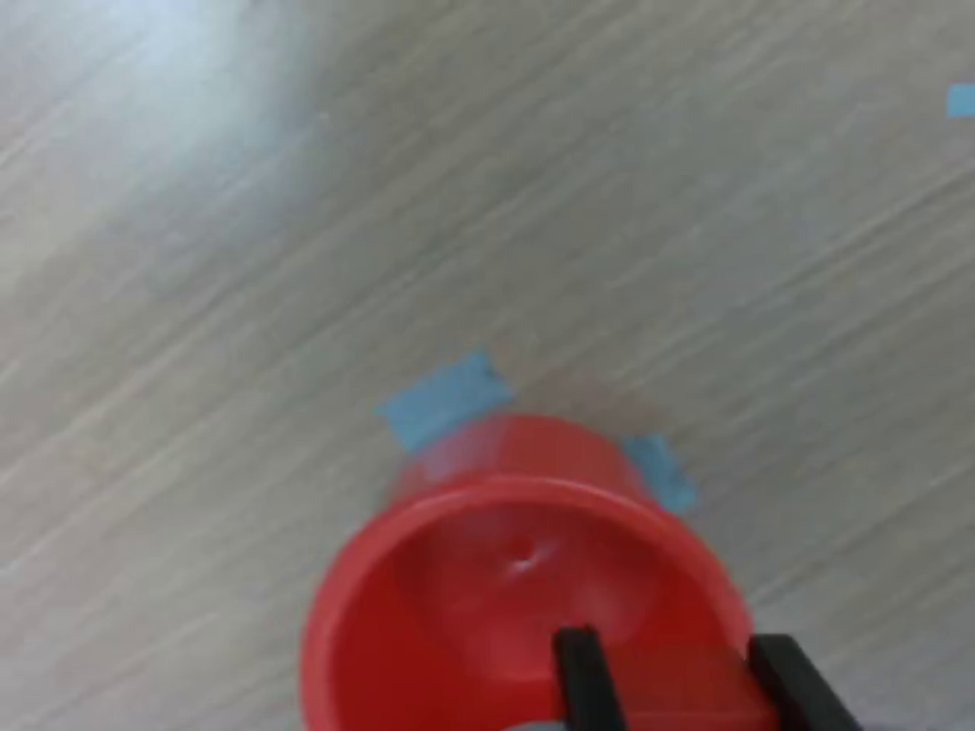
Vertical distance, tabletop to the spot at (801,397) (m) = 0.000
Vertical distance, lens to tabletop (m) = 0.246
